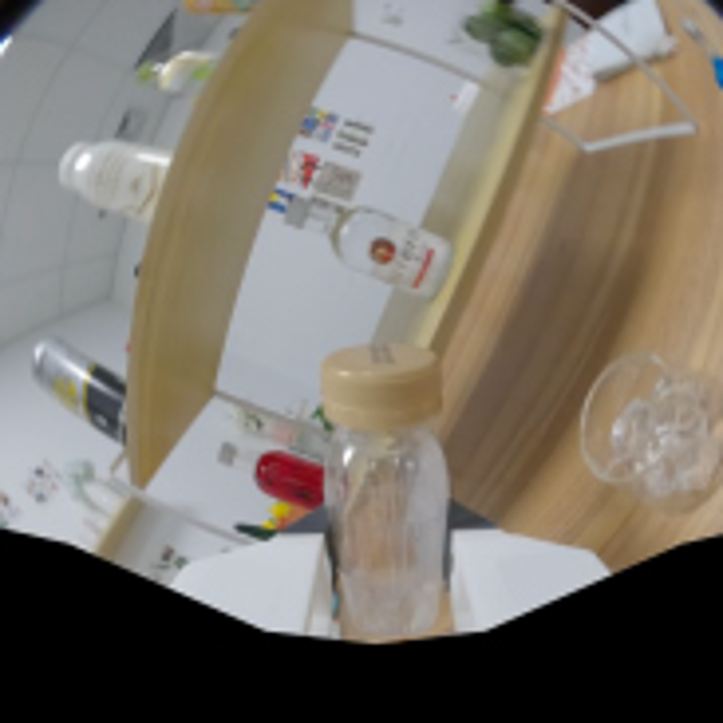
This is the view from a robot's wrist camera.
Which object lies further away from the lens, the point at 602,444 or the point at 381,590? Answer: The point at 602,444
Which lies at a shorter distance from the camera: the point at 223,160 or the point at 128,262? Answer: The point at 223,160
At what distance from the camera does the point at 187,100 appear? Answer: 1538 millimetres
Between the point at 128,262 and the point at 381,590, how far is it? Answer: 2579 millimetres
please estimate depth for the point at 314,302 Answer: 2042 millimetres
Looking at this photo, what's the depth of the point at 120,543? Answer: 732 millimetres
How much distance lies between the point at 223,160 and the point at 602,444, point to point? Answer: 285 millimetres
